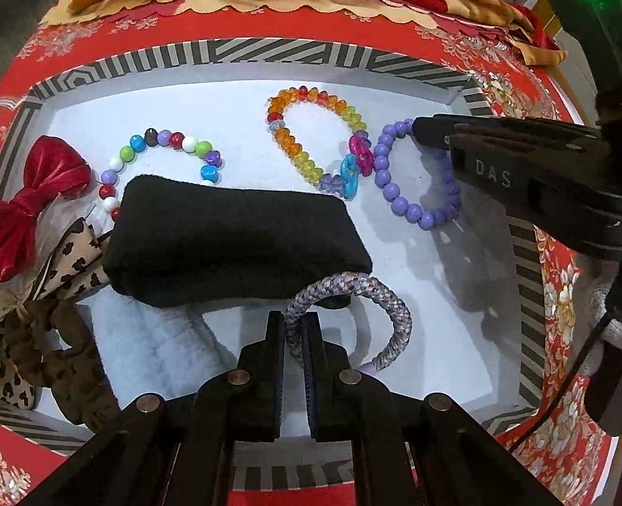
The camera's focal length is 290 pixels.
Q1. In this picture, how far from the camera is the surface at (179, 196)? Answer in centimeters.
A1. 10.6 cm

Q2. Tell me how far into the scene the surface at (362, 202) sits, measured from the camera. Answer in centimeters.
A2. 15.9 cm

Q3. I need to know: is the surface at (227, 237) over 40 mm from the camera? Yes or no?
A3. Yes

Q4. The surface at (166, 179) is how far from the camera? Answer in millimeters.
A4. 109 mm

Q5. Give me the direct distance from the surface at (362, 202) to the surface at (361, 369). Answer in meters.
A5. 0.089 m

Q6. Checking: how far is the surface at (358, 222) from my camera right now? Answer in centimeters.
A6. 15.5 cm

